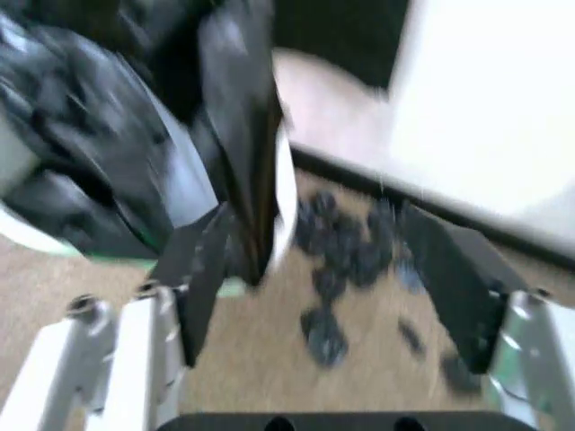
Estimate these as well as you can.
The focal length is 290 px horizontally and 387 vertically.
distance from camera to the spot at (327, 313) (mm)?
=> 489
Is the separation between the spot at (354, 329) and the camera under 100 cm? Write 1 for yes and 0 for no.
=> 1
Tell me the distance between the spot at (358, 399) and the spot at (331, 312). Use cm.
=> 10.7
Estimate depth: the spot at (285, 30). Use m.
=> 0.541
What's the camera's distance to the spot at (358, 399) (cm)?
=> 43.1
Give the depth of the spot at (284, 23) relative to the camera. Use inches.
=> 20.9
